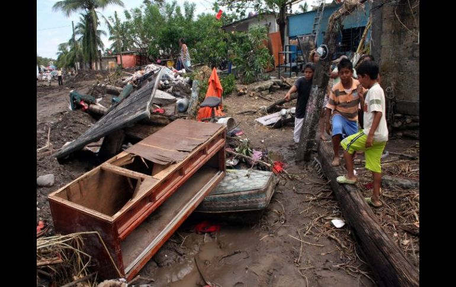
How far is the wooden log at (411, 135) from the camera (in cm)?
573.4
